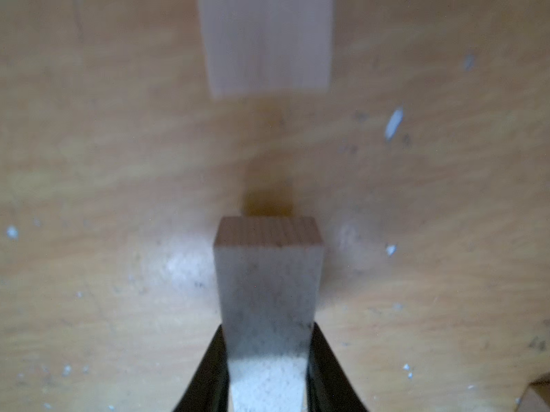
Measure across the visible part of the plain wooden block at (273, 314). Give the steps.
Physical size ≈ 2.9 cm
Opposite edges: (221, 314), (314, 314)
Size in the image = 314 − 221 = 93 px
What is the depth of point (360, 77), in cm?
6.8
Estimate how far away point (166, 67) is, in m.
0.07
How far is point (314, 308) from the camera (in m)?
0.07
